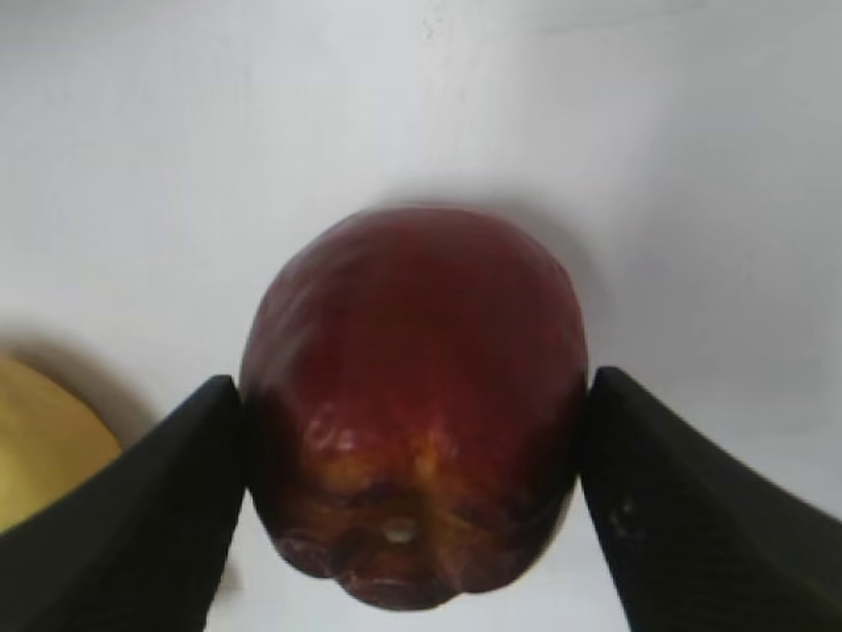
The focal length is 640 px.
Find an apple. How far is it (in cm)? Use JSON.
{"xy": [413, 381], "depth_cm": 9.4}
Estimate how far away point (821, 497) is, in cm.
17.3
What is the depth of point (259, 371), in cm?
10.6
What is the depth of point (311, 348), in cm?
10.0
